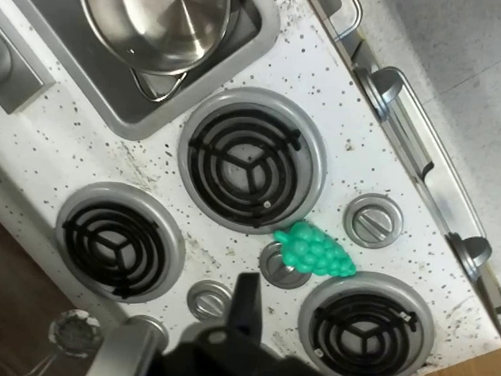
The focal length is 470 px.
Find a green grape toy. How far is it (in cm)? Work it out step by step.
Location: (312, 254)
Endpoints: (275, 231), (352, 274)
Span in pixels = √((352 - 275)² + (274 - 231)²) = 88 px
Physical span ≈ 8.5 cm
Distance from the camera = focal length · physical span / span in pixels = 470 · 8.5 / 88 = 45.4 cm
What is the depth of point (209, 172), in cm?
42.5
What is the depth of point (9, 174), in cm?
47.1
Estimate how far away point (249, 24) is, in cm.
38.1
